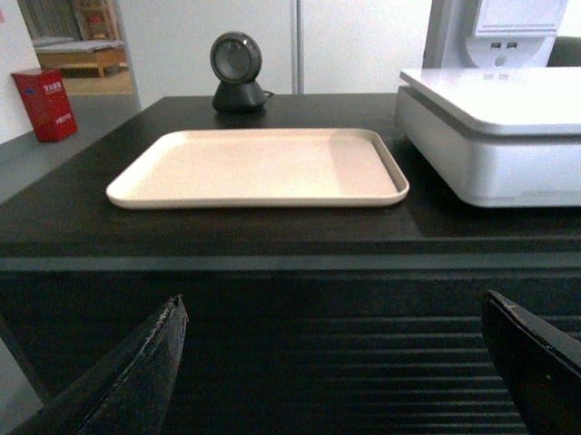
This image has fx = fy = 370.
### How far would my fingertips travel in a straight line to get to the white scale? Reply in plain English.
Distance from the claw tips to the white scale is estimated at 10.0 in.

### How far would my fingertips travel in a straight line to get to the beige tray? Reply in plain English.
Distance from the claw tips to the beige tray is estimated at 14.0 in.

